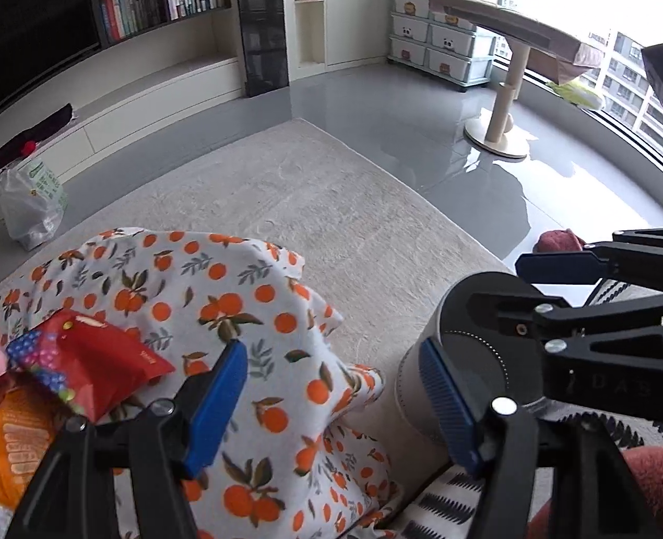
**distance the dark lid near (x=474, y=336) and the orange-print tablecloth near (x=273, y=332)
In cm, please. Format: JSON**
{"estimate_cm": 51.8}

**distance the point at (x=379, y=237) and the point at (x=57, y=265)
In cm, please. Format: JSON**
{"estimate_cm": 76.2}

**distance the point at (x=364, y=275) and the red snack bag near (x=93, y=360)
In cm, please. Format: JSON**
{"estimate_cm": 66.4}

